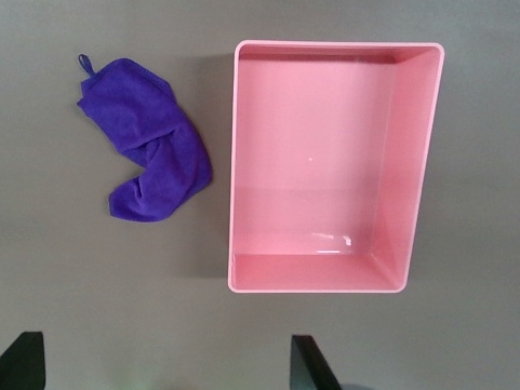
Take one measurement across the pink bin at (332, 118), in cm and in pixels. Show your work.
Actual size ~ 25.0 cm
Edges: (232, 164), (424, 170)
Size in pixels = sqrt((424 - 232)**2 + (170 - 164)**2) = 192 px
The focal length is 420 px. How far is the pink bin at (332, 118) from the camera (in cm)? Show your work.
Distance from the camera = focal length * actual size / size in pixels = 420 * 25.0 / 192 = 54.7 cm
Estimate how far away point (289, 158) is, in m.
0.611
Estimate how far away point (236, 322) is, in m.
0.694
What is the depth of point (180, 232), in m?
0.649
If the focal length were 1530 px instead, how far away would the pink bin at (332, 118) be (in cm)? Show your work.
Distance from the camera = focal length * actual size / size in pixels = 1530 * 25.0 / 192 = 199.2 cm
